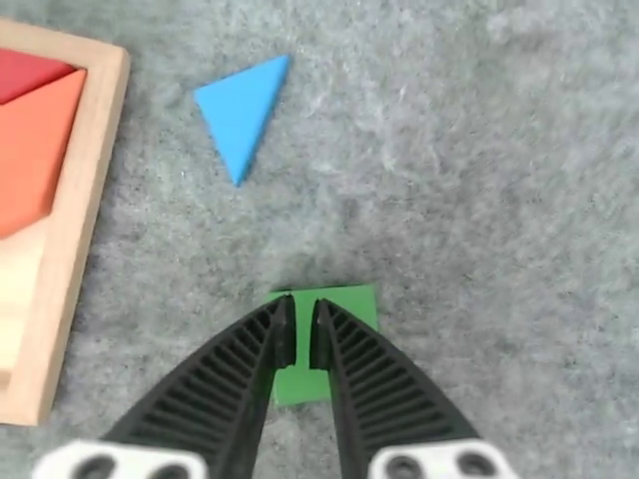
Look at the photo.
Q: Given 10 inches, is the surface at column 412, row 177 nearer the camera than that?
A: Yes
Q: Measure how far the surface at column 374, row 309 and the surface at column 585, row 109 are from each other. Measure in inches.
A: 4.4 inches
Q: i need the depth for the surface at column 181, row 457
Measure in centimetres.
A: 7.2 centimetres
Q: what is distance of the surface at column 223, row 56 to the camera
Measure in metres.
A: 0.159 metres
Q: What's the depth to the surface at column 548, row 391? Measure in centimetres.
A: 16.2 centimetres
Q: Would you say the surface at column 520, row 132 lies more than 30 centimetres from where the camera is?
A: No
